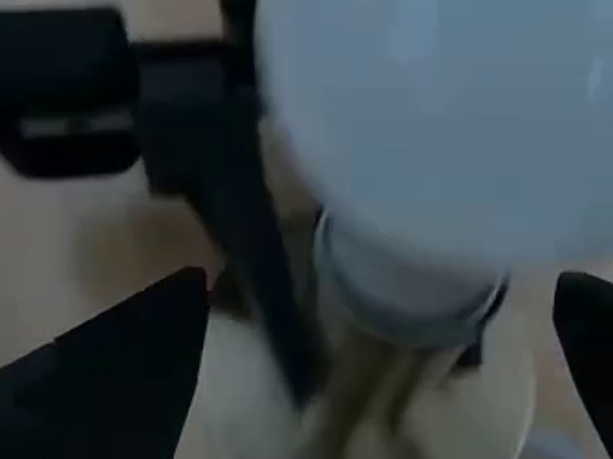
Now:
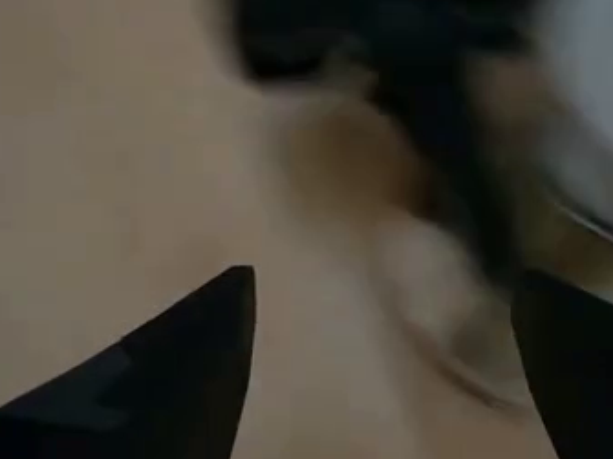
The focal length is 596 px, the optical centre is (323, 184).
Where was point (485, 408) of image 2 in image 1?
out of view
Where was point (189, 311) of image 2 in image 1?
on the gripper
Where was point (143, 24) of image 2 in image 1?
out of view
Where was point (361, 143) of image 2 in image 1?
[181, 241]
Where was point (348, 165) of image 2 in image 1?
[167, 267]
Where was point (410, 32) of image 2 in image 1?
[209, 112]
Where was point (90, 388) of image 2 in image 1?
on the gripper
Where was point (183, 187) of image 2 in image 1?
out of view
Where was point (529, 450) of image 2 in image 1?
out of view
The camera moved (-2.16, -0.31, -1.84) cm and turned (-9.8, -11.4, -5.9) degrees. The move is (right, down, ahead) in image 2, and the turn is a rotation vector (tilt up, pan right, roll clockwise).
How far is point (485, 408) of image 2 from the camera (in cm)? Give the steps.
Same point in image 1: out of view, so can't triangulate
Depth ≈ 18.8 cm
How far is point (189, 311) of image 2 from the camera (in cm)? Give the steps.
Same point in image 1: it moves with the camera, so can't triangulate
Depth ≈ 8.4 cm
